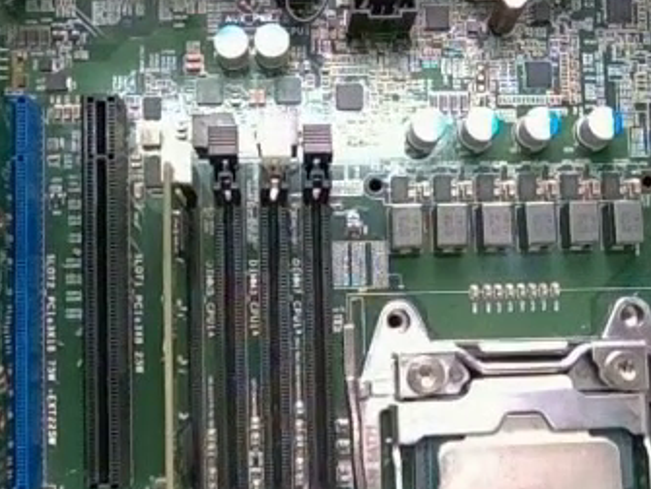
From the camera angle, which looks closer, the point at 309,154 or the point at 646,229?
the point at 309,154

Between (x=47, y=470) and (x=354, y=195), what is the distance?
9.6 cm

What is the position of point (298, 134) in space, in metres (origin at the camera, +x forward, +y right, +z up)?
(0.184, -0.007, 0.026)

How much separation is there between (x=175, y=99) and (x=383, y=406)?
88 millimetres

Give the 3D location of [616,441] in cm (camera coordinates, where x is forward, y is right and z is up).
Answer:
(17.6, 6.7, -4.5)

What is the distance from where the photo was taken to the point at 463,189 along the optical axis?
0.608 feet

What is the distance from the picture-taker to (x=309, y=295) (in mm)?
179

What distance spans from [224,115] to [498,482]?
4.09 inches

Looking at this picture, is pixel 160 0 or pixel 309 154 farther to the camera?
pixel 160 0

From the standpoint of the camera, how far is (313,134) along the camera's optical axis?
167 mm

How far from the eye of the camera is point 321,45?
18.8 cm

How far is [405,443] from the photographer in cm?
17.2

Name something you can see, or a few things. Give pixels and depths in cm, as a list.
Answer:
- cpu cover (517, 375): 17.7 cm

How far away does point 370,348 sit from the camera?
0.589 feet

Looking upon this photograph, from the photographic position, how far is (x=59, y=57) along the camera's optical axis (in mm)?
185

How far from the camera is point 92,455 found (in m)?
0.17
